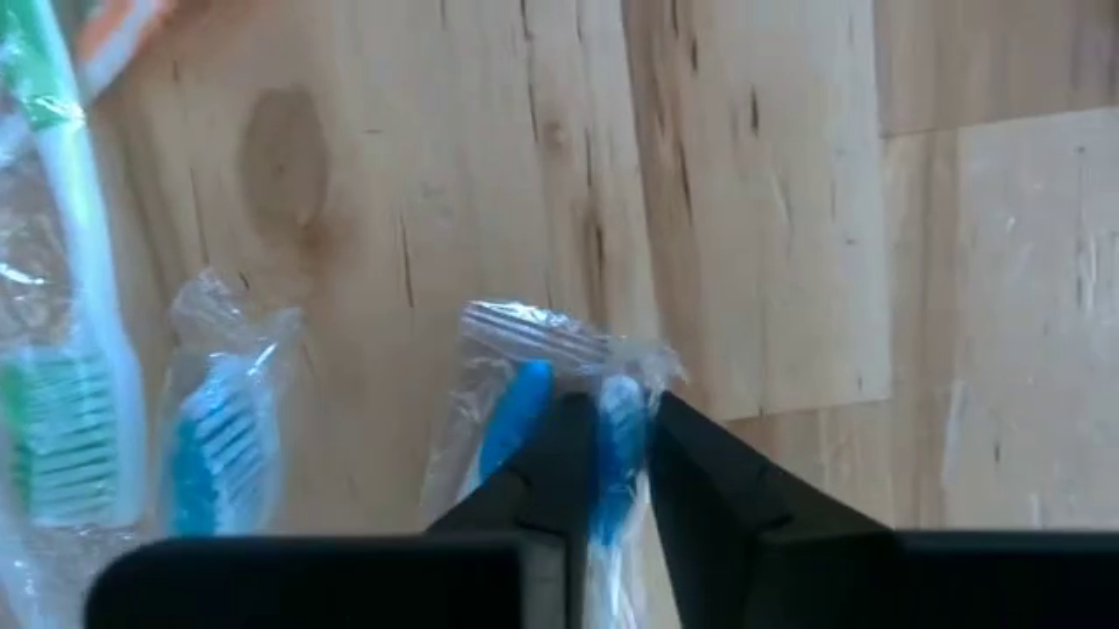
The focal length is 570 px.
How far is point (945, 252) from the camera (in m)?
0.10
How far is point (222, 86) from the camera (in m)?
0.10
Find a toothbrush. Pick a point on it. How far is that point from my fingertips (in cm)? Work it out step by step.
Where the fingertips would meet: pixel (625, 410), depth ≈ 10.9 cm
Toothbrush: pixel (72, 385), depth ≈ 9.6 cm
Forward = object depth - fingertip depth = 9.6 - 10.9 = -1.3 cm
Right of the fingertips ≈ -9.6 cm
Down from the fingertips ≈ -0.6 cm
Total distance = sqrt(forward^2 + right^2 + down^2) = sqrt((-1.3)^2 + (-9.6)^2 + (-0.6)^2) = 9.7 cm
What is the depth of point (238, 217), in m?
0.10
